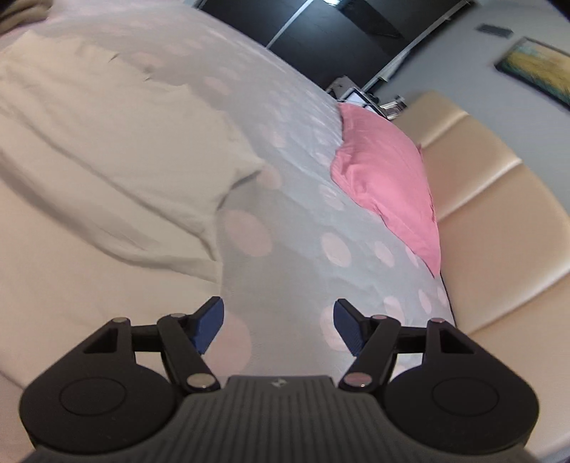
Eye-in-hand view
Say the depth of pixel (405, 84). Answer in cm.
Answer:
About 176.0 centimeters
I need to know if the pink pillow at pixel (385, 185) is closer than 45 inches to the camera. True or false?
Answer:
True
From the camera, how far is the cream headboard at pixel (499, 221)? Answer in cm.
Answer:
About 69.1 centimeters
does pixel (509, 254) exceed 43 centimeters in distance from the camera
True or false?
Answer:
True
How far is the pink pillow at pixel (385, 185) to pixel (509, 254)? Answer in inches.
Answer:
About 19.1 inches
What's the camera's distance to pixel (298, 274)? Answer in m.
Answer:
About 0.361 meters
